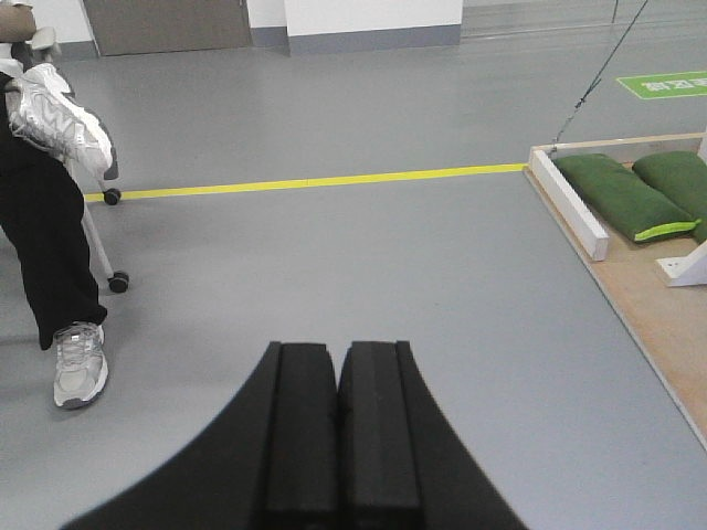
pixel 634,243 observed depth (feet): 5.1
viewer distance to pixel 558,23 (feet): 10.8
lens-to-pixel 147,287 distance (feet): 5.1
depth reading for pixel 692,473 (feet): 3.3
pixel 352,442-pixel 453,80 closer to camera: pixel 352,442
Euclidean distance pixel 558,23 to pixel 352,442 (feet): 12.1
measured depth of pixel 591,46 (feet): 9.7
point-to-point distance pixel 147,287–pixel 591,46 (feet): 8.6
